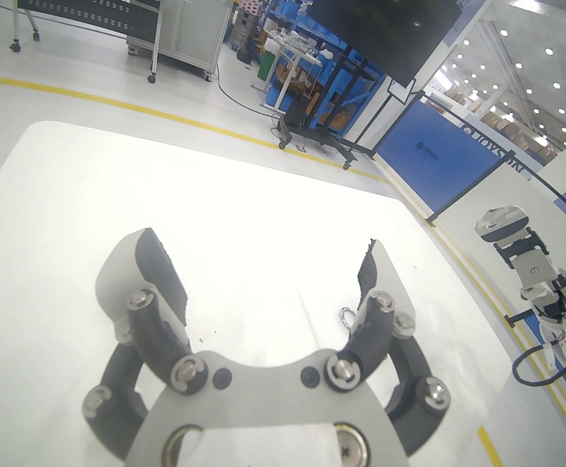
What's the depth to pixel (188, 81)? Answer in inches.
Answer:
90.1 in
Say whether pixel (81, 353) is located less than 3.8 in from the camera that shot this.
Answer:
no
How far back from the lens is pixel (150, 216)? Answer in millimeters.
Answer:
284 mm
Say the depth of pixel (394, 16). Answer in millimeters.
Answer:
1624 mm
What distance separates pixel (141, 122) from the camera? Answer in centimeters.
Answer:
149.3 cm
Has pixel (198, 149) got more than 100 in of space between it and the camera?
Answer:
no
